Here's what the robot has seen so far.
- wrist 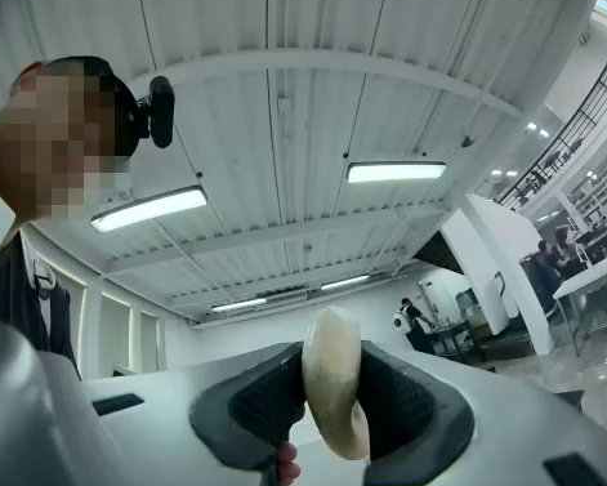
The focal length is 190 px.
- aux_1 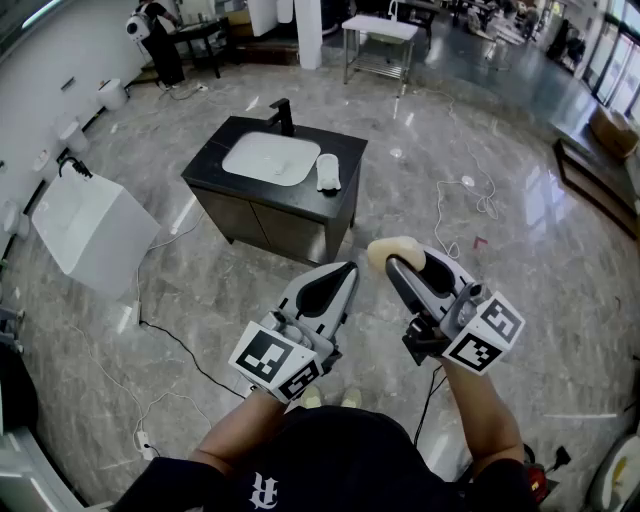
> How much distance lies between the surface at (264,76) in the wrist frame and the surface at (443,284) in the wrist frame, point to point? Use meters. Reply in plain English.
That's roughly 6.31 m.
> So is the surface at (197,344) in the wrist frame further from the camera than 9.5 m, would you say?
Nope
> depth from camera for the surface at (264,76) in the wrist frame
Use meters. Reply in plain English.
I'd say 1.14 m.
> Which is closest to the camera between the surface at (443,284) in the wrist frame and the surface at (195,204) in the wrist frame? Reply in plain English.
That would be the surface at (195,204) in the wrist frame.
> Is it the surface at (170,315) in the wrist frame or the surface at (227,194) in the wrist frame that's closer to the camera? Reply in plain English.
The surface at (227,194) in the wrist frame sits closer.
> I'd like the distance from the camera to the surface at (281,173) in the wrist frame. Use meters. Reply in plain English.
That's 1.92 m.
